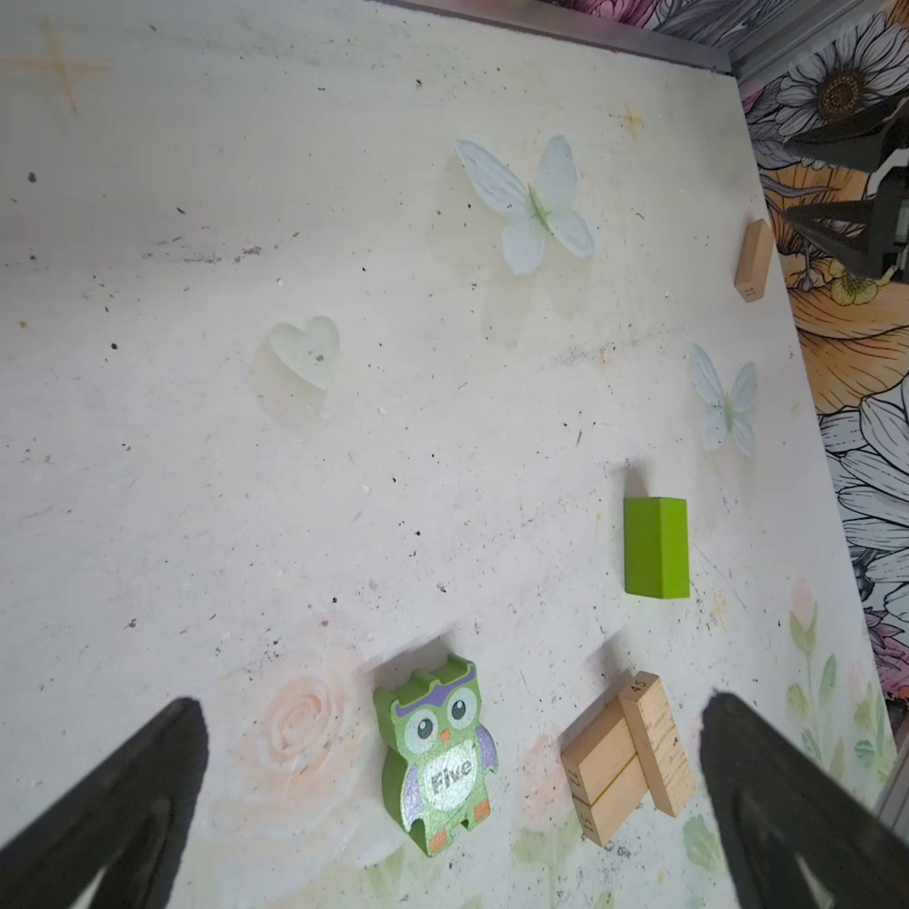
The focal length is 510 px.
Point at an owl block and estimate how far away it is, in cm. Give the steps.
Location: (442, 749)
Endpoints: (384, 769), (493, 743)
Apparent size = √((493 - 384)² + (769 - 743)²) = 112 px
Real size ≈ 5.4 cm
Depth = focal length × real size / apparent size = 510 × 5.4 / 112 = 24.6 cm
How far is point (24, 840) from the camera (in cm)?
6.3
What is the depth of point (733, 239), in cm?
48.0
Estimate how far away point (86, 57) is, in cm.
20.6
